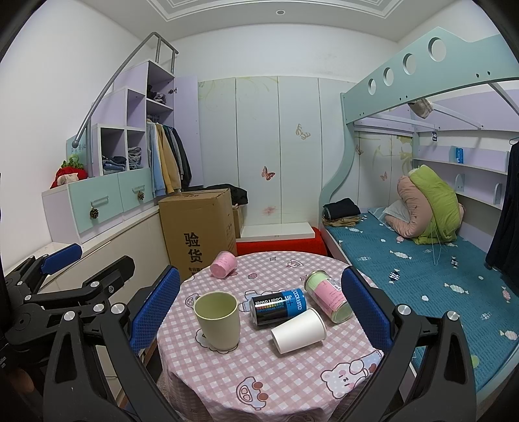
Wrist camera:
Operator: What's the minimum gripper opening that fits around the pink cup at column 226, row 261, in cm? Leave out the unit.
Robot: 6
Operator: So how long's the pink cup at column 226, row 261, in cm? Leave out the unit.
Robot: 9
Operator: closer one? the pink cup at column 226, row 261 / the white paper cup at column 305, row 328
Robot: white paper cup
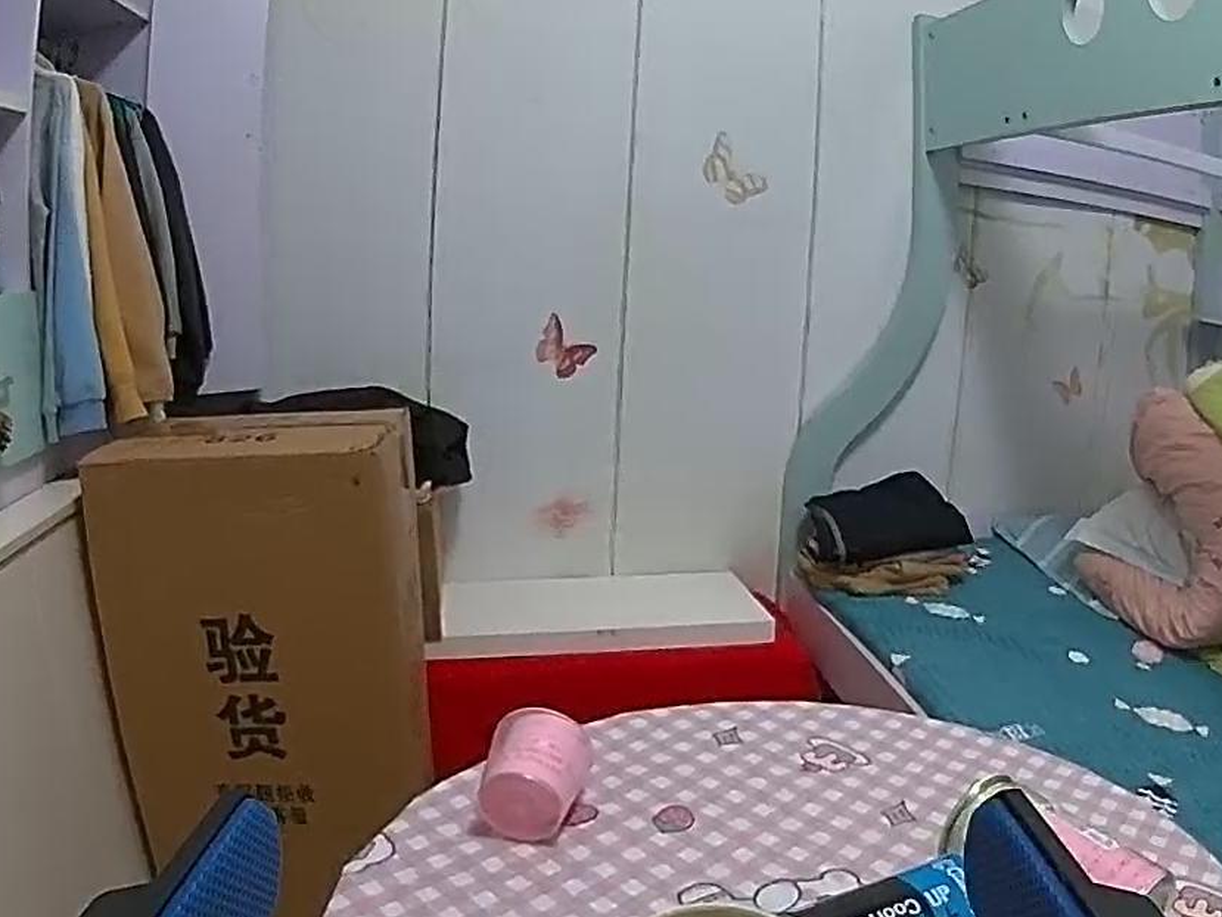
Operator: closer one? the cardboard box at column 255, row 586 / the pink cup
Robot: pink cup
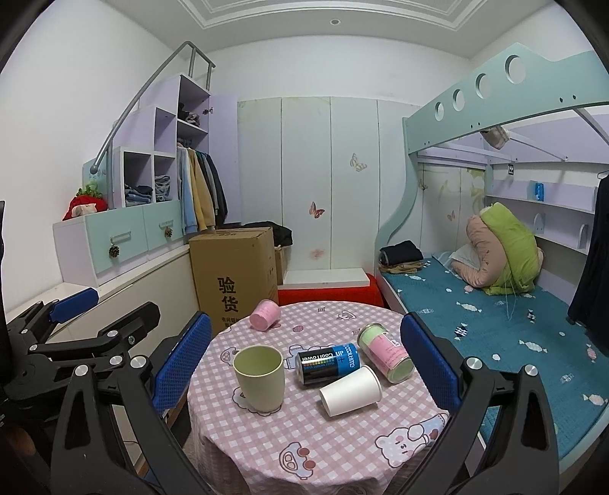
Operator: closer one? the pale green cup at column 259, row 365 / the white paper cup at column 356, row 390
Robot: white paper cup
